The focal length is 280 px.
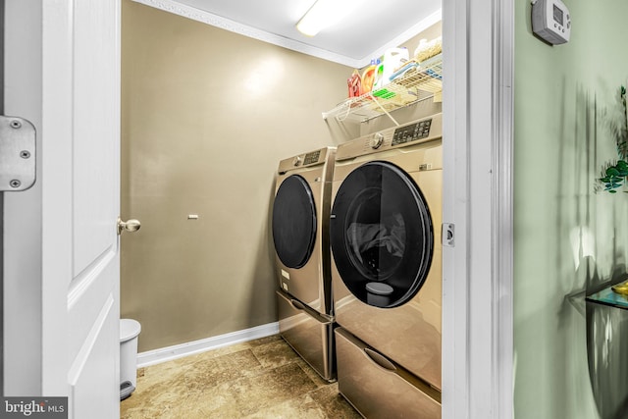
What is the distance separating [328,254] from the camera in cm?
157

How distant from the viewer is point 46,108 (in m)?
0.35

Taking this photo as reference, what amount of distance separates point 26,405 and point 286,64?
2.46 m

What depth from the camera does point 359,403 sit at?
1.33m

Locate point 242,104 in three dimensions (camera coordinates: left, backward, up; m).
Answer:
(0.54, -2.17, 0.80)

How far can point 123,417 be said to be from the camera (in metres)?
1.36

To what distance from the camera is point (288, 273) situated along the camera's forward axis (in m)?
1.92

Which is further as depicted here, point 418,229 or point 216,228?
point 216,228

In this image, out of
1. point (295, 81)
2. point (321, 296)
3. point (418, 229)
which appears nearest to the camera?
point (418, 229)

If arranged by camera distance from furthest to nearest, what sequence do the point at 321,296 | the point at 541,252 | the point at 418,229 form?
1. the point at 321,296
2. the point at 418,229
3. the point at 541,252

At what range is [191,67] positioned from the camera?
1.98 meters

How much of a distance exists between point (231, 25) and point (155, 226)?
1.55m

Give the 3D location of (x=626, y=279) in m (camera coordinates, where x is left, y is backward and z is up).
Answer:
(-1.25, -1.14, -0.28)

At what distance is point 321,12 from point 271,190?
4.25 feet

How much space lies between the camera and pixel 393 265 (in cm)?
110

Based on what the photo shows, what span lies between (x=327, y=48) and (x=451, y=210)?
7.42 feet

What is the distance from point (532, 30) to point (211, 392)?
202 centimetres

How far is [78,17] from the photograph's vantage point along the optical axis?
1.66 ft

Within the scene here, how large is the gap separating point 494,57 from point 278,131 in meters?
1.83

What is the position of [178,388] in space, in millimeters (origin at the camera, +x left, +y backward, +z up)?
(763, -1597, -1002)

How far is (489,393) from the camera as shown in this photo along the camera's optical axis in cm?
67

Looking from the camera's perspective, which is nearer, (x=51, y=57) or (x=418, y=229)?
(x=51, y=57)
